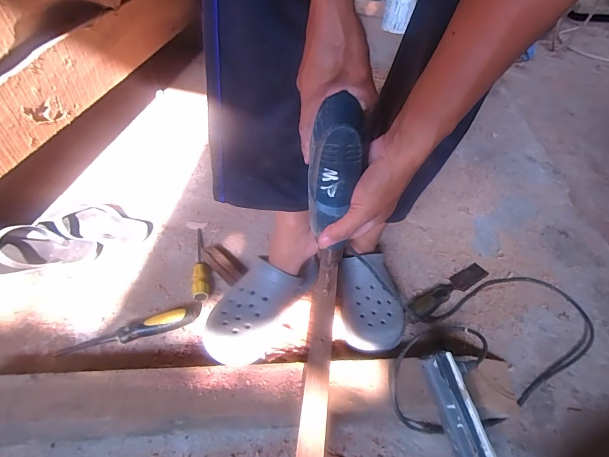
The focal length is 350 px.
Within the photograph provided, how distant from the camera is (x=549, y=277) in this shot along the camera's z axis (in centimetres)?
75.9

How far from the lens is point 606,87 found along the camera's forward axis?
5.383 ft

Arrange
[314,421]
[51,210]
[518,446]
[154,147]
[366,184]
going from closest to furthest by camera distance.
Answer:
[366,184] → [314,421] → [518,446] → [51,210] → [154,147]

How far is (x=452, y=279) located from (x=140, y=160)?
1.055 meters

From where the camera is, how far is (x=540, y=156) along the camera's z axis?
110.6 cm

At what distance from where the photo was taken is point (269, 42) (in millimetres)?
397

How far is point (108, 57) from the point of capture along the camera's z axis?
3.244ft

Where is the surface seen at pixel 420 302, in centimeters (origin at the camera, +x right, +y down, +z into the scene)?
(22.7, 14.5, 68.3)

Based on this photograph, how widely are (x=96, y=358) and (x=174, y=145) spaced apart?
3.122 ft

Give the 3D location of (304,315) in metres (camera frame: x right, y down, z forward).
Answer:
(0.001, 0.168, 0.674)

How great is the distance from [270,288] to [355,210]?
0.896 feet

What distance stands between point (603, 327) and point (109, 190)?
4.210 feet

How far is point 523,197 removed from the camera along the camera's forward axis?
950 mm

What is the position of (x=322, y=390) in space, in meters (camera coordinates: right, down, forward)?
(0.022, 0.200, 0.432)

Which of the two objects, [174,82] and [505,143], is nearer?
[505,143]

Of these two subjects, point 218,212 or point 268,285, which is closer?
point 268,285

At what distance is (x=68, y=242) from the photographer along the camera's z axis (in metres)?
0.773

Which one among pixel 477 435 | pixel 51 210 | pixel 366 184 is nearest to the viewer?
pixel 366 184

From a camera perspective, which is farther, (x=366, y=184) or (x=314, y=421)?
(x=314, y=421)

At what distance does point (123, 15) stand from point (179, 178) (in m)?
0.557

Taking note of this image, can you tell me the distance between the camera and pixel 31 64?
0.759 m

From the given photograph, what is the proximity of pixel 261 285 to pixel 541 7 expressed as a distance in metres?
0.492

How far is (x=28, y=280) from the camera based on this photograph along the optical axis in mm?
713
